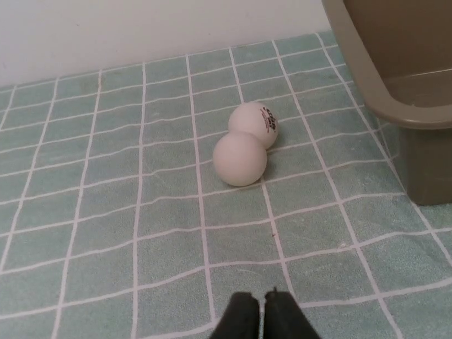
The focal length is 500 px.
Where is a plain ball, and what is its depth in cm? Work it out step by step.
Position in the image: (239, 150)
Endpoints: (219, 139), (258, 178)
Apparent span = sqrt((258 - 219)**2 + (178 - 139)**2) = 55 px
Real span ~ 4.0 cm
Distance = focal length * real span / apparent span = 500 * 4.0 / 55 = 36.4 cm
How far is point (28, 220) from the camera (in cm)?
37.6
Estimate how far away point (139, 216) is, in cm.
36.1
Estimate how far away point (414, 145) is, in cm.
28.2
